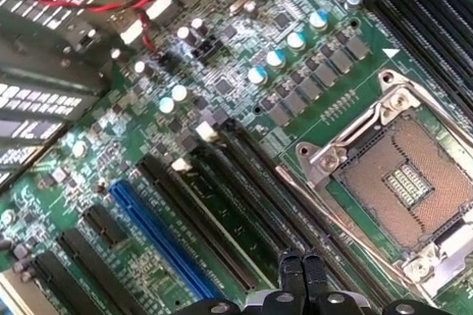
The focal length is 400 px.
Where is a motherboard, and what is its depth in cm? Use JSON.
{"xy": [340, 103], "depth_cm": 20.5}
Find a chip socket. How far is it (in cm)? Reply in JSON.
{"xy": [402, 175], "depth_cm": 20.3}
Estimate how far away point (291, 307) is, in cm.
10.6
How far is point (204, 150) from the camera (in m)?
0.201
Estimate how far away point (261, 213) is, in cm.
20.7
